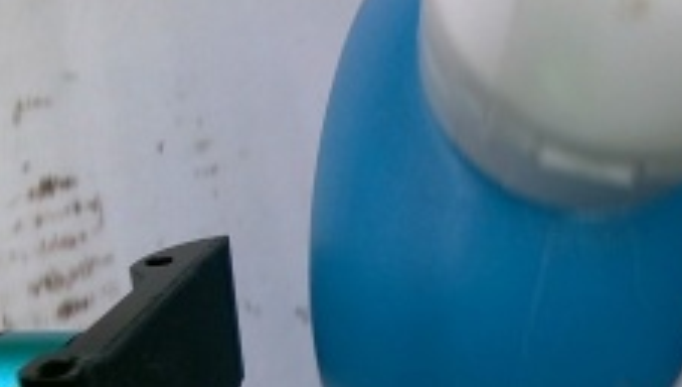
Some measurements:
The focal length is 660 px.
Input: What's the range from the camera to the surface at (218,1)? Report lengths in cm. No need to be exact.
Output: Around 28 centimeters.
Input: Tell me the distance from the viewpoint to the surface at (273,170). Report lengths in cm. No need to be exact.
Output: Around 25 centimeters.
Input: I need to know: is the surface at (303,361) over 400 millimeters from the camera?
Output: Nope.
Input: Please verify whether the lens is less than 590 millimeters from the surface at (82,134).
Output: Yep.
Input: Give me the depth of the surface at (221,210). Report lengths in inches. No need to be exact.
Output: Around 10 inches.
